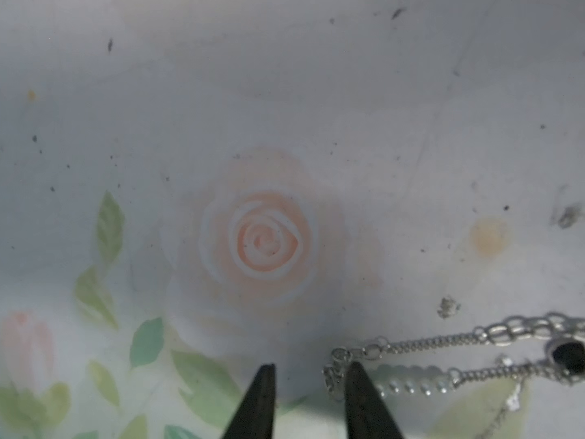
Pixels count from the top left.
EE-frame vertical error the dark bead at (568, 356) (cm; use signs: + is down): -0.9
the dark bead at (568, 356) side-to-side offset (cm; positive means right): 8.5
